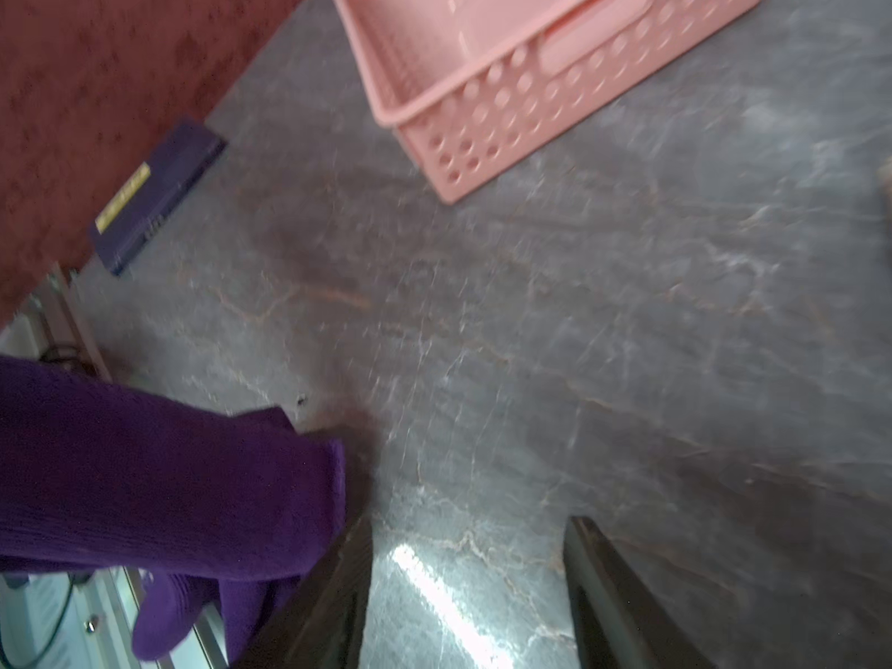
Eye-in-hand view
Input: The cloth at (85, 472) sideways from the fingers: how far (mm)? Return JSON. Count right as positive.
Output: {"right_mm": -132}
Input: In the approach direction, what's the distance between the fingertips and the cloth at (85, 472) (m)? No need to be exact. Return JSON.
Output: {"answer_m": 0.03}
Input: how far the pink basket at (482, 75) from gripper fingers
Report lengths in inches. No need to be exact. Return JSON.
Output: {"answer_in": 9}
